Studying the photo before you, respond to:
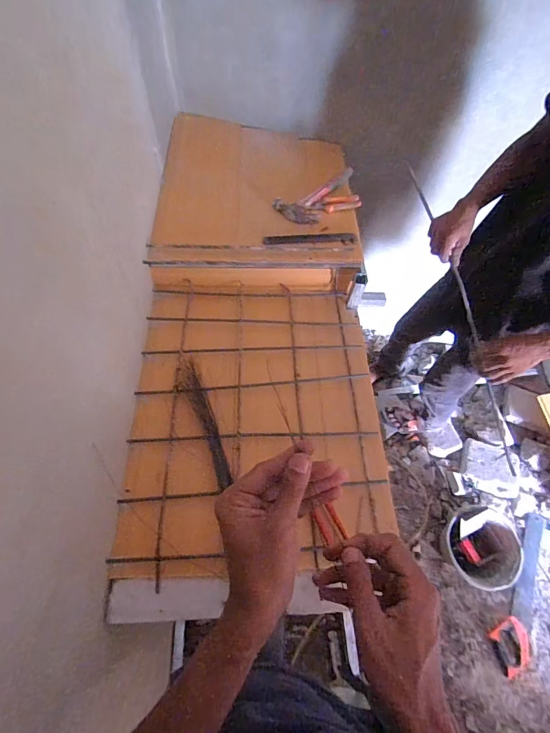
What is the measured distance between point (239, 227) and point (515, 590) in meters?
1.544

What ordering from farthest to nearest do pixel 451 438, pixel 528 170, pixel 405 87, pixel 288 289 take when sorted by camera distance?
pixel 451 438, pixel 405 87, pixel 288 289, pixel 528 170

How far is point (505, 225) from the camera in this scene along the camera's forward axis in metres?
0.861

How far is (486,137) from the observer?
1.145m

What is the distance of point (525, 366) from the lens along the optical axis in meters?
0.821

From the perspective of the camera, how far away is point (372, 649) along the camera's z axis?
310 millimetres

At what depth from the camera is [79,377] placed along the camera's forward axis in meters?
0.587

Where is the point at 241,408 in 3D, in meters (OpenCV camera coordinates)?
(-0.073, 0.093, 0.857)

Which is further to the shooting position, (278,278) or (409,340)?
(409,340)

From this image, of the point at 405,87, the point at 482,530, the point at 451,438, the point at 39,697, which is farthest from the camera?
the point at 451,438

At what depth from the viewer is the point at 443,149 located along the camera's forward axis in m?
1.232

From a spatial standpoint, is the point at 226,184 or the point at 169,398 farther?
the point at 226,184

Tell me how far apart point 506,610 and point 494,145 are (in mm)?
1520

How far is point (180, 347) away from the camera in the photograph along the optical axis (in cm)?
91.5

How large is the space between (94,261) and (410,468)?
4.662 ft

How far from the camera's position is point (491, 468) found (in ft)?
5.122

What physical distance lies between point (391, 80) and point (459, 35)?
0.659 ft

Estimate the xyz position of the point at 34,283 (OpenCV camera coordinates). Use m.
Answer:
(-0.291, -0.100, 0.470)

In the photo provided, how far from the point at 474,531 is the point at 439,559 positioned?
192mm

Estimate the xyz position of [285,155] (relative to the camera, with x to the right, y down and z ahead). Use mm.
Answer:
(32, -660, 1217)

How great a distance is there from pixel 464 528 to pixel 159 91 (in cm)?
169.6

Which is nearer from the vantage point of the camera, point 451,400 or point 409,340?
point 451,400

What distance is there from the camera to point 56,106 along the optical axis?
0.549m
